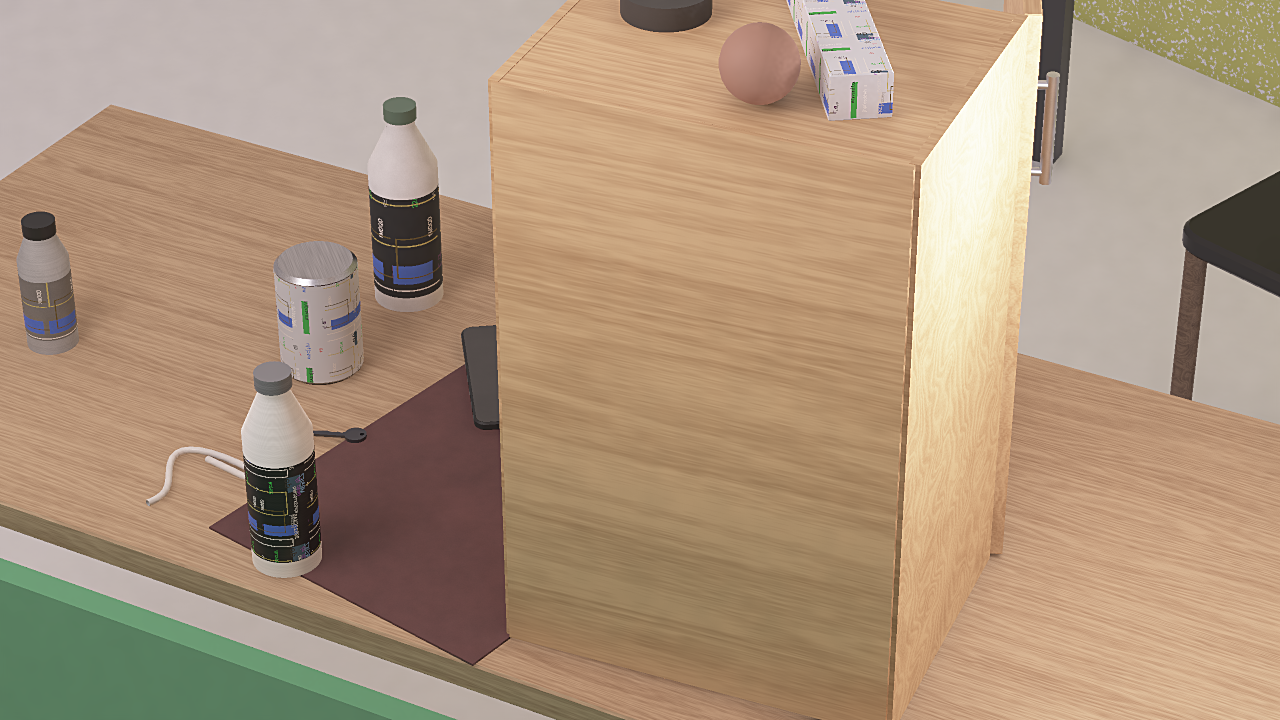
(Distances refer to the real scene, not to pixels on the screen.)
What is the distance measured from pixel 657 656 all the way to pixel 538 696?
0.321 ft

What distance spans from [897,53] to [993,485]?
0.43 m

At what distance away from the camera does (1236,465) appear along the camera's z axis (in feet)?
8.58

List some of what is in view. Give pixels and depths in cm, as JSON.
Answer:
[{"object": "bottle", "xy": [280, 477], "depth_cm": 242.9}]

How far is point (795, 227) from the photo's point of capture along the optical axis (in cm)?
210.9

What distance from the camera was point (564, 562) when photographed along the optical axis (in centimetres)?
235.2

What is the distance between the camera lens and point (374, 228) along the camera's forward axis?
2.80m

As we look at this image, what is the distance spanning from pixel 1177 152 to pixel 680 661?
105.03 inches

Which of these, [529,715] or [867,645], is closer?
[867,645]

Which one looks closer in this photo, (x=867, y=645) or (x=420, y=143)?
(x=867, y=645)

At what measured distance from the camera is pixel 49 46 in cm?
515.7

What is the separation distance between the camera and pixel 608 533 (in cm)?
231.9

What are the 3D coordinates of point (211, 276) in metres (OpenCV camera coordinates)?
(-0.404, -0.079, 2.883)

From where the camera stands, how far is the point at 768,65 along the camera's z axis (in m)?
2.08

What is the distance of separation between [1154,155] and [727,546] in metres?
2.69

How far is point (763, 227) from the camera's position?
211.9cm

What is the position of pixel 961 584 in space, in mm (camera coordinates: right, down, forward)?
(255, 178, 2426)

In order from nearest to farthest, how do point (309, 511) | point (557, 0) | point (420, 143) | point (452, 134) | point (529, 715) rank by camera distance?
1. point (309, 511)
2. point (420, 143)
3. point (529, 715)
4. point (452, 134)
5. point (557, 0)
